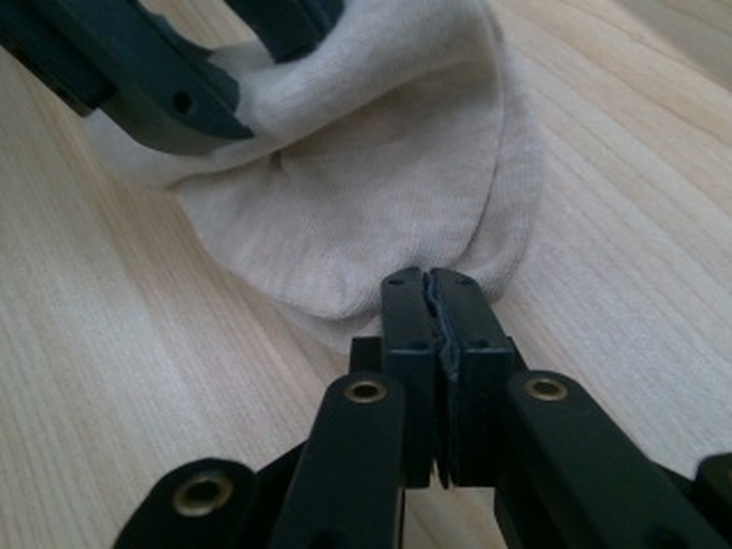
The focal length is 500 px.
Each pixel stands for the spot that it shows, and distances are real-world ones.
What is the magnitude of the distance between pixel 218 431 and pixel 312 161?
0.064m

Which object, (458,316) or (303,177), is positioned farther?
(303,177)

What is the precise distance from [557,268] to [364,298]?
4.9 cm

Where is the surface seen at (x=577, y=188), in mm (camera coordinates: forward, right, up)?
(123, 53, 22)

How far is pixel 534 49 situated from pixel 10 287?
156 millimetres

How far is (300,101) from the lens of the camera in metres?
0.086

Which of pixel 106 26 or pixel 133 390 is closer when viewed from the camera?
pixel 106 26

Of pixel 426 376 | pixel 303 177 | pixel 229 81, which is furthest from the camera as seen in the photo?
pixel 303 177

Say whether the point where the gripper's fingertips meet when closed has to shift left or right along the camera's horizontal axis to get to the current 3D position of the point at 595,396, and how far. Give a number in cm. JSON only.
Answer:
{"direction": "right", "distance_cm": 3.8}

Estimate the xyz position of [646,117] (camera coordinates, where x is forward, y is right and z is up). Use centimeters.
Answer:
(12.7, 7.4, 4.1)

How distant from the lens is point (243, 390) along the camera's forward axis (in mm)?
116

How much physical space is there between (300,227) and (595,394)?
0.242ft

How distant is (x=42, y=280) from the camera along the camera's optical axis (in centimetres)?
13.2

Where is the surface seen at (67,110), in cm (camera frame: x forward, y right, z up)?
(15.1, -8.9, 4.9)

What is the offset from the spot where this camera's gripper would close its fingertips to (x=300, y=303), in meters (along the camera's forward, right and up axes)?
(-0.007, -0.026, 0.003)

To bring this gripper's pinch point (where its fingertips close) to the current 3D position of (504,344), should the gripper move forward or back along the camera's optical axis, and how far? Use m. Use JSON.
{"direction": "back", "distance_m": 0.050}

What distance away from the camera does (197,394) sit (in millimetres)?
116

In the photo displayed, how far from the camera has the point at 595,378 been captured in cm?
10.7

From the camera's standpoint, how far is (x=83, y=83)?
0.073 metres

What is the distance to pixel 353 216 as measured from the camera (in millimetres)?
108

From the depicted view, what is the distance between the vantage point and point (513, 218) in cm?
10.6

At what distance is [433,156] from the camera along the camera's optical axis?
4.26 inches

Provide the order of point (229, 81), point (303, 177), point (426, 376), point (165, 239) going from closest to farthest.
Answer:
point (426, 376) → point (229, 81) → point (303, 177) → point (165, 239)

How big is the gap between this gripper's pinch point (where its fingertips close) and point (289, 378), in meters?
0.034

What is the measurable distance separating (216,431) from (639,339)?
9.8 cm

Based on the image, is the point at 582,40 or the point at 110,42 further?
the point at 582,40

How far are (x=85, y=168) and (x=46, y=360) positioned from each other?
0.055 meters
